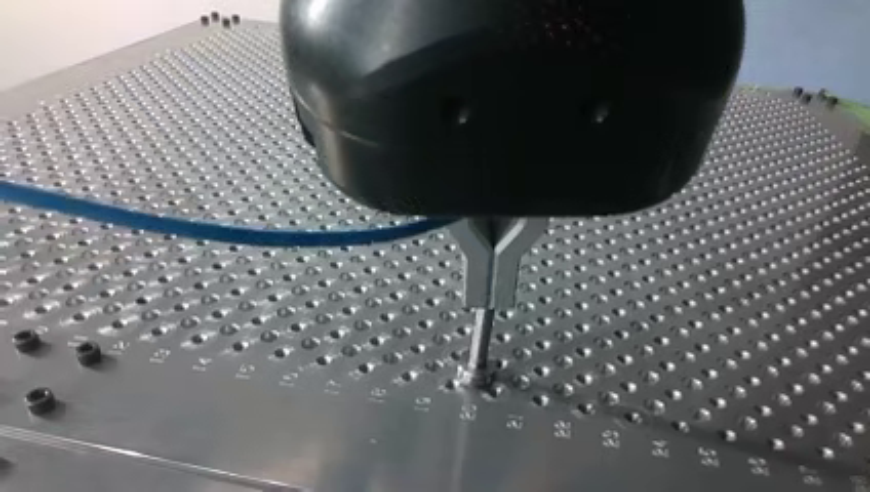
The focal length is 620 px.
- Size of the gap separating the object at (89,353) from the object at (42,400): 21 millimeters
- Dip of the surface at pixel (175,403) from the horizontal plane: 0 degrees
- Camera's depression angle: 30 degrees
